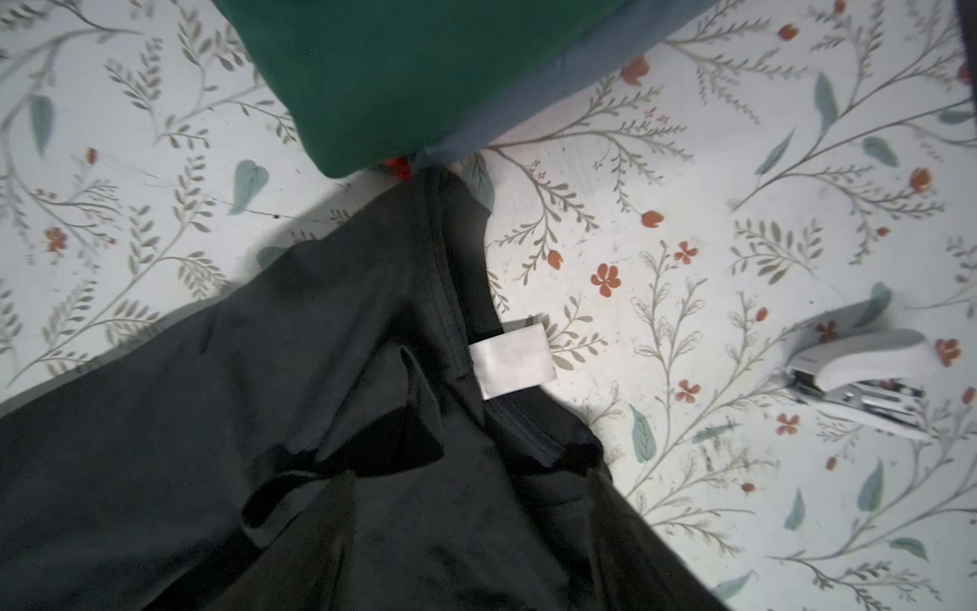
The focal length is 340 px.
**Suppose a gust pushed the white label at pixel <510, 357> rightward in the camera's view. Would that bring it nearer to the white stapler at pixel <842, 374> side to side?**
yes

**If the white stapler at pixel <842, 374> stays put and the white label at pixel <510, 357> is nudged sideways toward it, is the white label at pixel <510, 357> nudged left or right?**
right

